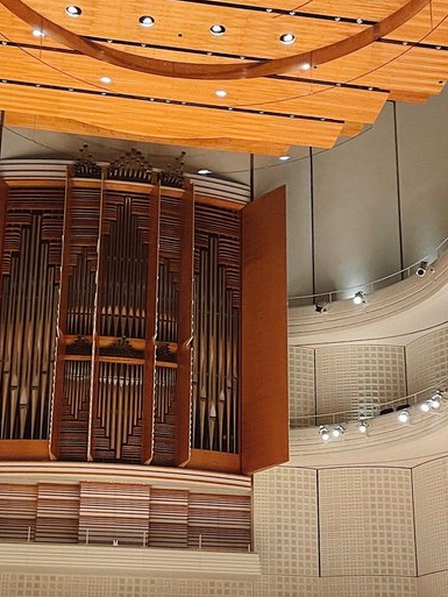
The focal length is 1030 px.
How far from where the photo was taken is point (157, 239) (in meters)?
21.2

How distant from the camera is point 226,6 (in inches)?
549

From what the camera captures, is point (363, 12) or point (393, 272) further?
point (393, 272)

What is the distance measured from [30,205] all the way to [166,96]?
6835 millimetres

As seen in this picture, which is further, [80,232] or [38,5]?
[80,232]

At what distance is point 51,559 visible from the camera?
19520 millimetres

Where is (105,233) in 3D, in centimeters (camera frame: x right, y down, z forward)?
(-243, -130, 2134)

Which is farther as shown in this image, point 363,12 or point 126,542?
point 126,542

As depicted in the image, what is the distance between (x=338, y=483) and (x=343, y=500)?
0.39 m

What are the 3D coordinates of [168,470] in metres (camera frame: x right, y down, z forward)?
(-1.06, 3.28, 19.43)

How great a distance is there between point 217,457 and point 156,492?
149 centimetres

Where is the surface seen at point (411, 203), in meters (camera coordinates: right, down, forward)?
(3.94, -1.98, 22.16)

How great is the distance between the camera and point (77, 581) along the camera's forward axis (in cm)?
2011

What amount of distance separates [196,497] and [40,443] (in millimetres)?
3445

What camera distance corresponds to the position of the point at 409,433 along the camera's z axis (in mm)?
20098

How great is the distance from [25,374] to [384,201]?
27.9 feet

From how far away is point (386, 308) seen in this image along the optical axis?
21.0 m

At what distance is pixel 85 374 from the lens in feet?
66.2

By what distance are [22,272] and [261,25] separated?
29.1 feet

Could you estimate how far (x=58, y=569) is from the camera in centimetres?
1978

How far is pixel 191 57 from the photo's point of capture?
601 inches
